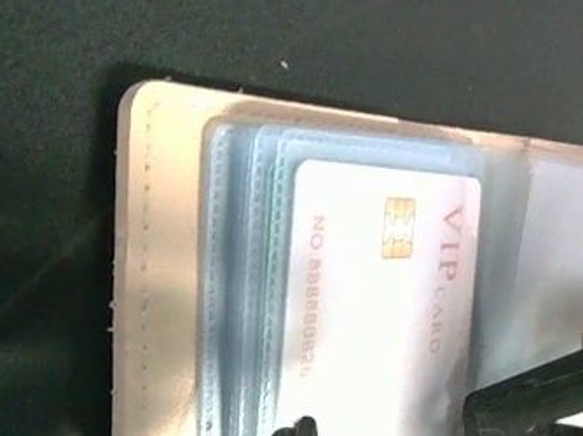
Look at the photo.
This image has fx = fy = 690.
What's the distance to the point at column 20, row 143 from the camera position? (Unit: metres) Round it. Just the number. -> 0.10
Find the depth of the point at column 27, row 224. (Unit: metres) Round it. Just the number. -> 0.10
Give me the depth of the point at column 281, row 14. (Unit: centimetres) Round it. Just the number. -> 12
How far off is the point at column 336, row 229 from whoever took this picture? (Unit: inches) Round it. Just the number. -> 5
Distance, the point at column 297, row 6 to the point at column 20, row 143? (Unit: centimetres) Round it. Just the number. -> 5
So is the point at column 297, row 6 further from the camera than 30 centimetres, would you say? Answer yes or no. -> no
